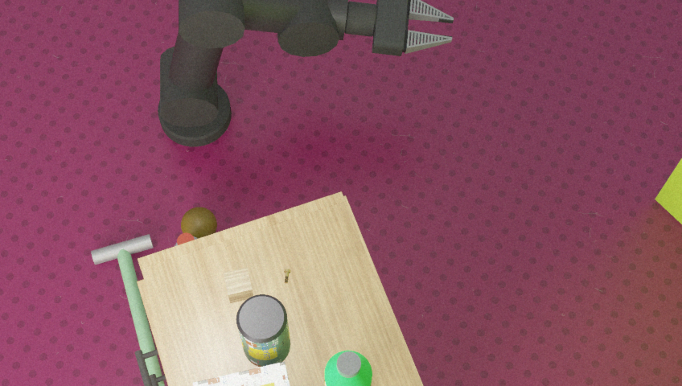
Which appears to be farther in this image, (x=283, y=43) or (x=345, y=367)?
(x=283, y=43)

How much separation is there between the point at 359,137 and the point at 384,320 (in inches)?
25.53

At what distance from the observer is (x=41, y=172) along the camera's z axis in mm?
2009

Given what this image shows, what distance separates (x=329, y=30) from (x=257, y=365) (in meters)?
0.647

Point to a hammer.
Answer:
(133, 292)

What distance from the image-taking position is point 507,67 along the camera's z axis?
211.8 cm

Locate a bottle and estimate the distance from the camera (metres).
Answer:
(348,370), 1.278 metres

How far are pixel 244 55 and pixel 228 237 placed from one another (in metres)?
0.700

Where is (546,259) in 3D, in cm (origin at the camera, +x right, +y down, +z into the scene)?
(38.3, 12.4, 193.8)

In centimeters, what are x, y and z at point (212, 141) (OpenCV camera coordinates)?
(-25.1, -10.1, 203.2)

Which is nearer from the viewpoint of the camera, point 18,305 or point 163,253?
point 163,253

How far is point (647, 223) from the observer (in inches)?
77.59

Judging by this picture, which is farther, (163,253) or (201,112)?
(201,112)

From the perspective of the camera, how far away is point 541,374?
184.3 cm

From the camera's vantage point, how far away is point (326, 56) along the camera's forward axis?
2127 millimetres

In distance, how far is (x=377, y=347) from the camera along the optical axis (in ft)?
4.751

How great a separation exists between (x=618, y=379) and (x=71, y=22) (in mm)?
1293

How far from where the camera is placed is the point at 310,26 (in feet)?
5.868

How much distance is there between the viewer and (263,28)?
1.777 m
